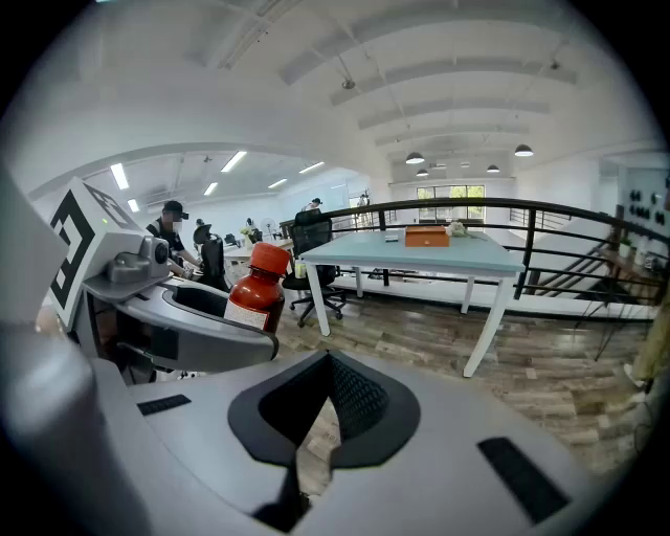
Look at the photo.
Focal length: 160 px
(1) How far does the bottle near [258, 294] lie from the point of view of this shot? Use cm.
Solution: Maybe 10.3 cm.
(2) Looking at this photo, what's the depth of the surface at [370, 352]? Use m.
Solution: It's 1.084 m away.
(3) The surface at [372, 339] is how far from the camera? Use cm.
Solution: 119.6 cm.
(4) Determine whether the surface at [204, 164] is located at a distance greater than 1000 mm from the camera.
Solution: Yep
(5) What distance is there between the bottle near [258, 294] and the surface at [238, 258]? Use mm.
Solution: Approximately 1913 mm.
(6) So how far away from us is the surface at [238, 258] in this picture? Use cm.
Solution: Roughly 169.7 cm.
